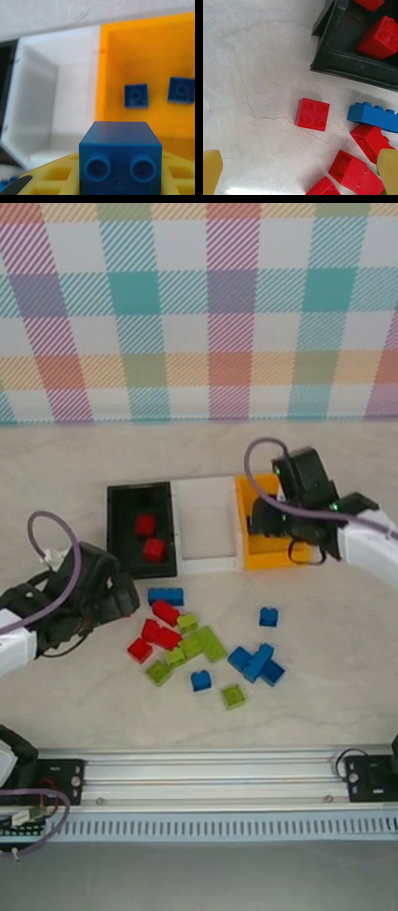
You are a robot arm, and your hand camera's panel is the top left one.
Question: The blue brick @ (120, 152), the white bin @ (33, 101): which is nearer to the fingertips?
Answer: blue brick

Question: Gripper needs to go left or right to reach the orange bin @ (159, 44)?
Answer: right

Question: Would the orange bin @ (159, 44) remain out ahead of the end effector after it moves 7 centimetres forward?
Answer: Yes

